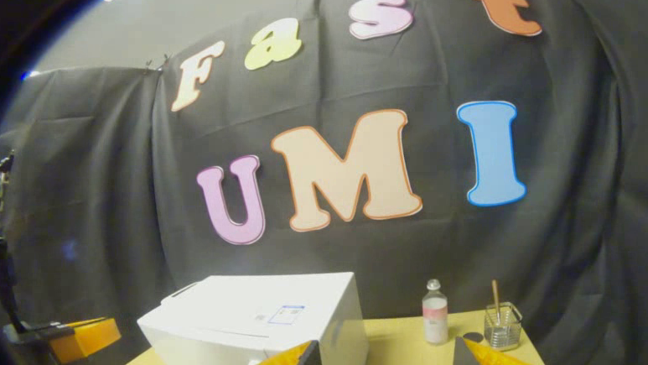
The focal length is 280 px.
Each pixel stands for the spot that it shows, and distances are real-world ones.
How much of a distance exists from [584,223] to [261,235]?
0.970 meters

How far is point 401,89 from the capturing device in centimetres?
65.3

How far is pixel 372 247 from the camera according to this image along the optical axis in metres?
0.683

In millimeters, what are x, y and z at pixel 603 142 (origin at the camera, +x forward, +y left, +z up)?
(433, -743, 194)

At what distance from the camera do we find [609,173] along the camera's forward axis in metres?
0.420

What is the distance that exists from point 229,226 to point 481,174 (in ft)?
2.596

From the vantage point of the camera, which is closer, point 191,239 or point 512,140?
point 512,140

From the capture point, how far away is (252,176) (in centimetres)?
81.8

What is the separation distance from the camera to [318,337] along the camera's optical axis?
30.8 cm

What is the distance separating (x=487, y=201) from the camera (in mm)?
579

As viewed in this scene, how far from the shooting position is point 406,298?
652 millimetres

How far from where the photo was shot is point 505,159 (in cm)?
56.1

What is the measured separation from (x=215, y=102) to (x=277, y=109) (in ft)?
0.934

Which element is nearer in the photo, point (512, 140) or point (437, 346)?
point (437, 346)

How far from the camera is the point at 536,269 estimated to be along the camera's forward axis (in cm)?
51.9

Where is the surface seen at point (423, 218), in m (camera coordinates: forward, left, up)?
(0.637, -0.251, -0.100)

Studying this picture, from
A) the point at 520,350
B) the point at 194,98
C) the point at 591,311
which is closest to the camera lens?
the point at 520,350

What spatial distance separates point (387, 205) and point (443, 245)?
0.624 feet

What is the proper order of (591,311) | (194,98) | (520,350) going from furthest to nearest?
1. (194,98)
2. (591,311)
3. (520,350)

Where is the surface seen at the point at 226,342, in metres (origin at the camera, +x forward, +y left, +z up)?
(0.327, 0.169, -0.262)

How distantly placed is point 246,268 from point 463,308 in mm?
711

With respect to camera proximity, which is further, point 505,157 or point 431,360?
point 505,157

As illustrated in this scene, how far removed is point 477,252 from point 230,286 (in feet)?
2.104
